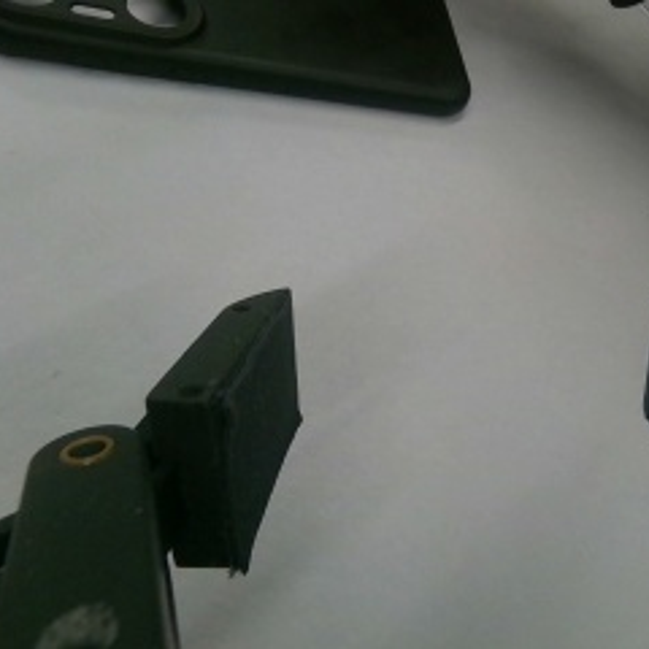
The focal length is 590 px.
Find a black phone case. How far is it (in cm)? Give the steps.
Position in the image: (369, 52)
Edges: (33, 58), (461, 58)
Size in pixels = 461 − 33 = 428 px
True size ≈ 14.7 cm
Depth = focal length × true size / size in pixels = 590 × 14.7 / 428 = 20.3 cm
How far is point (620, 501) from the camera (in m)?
0.184
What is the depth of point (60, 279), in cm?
14.9
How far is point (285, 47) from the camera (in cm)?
20.0
